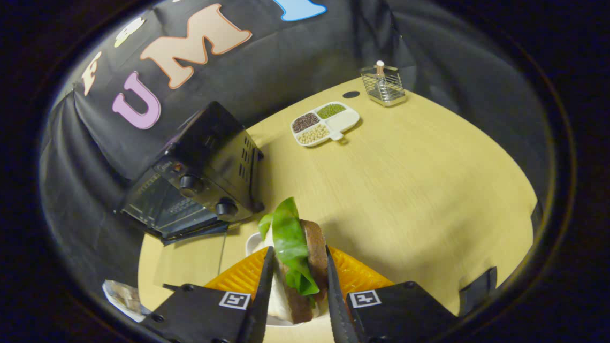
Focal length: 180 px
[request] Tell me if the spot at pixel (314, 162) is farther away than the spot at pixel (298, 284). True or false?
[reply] True
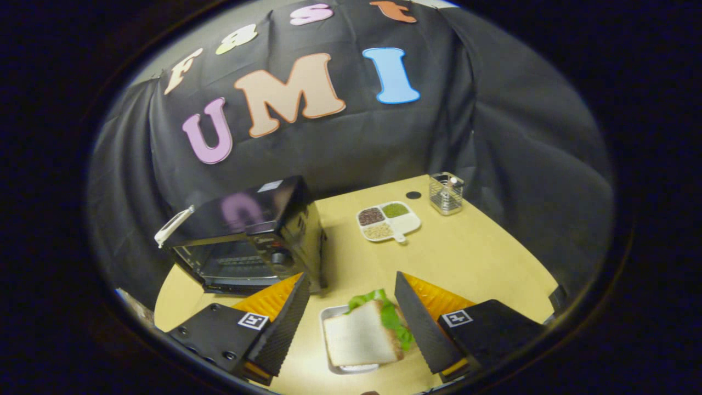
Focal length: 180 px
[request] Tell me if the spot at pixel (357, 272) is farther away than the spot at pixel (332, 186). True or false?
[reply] False
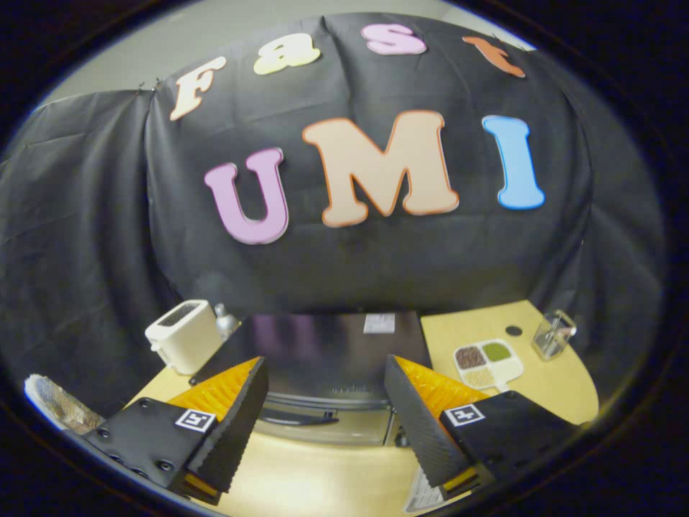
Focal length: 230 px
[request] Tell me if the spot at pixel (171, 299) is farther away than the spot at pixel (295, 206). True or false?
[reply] True
